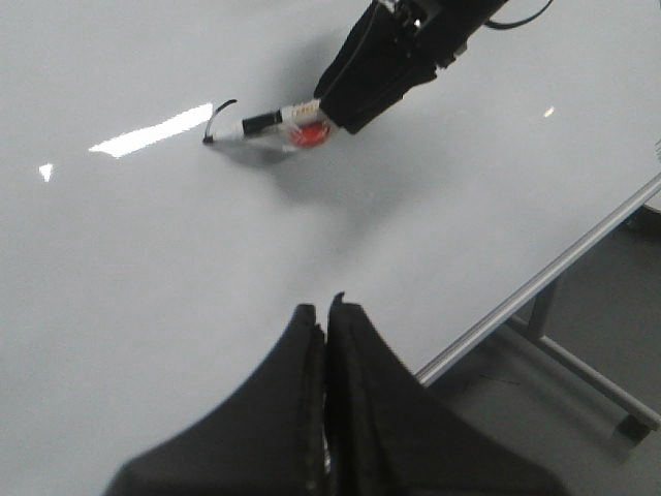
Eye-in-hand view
How far does pixel (545, 126) lie from the point of view of this shot? [millimeters] Answer: around 528 millimetres
Find the distance between pixel (542, 272) and the camera. [millimeters] Answer: around 536 millimetres
Depth-wise, which is further back, pixel (175, 340) or pixel (391, 164)? Answer: pixel (391, 164)
Which one's further back, pixel (91, 259) or pixel (353, 359)? Answer: pixel (91, 259)
How far do you reckon pixel (353, 359) is from pixel (545, 126)? [millimeters] Answer: around 501 millimetres
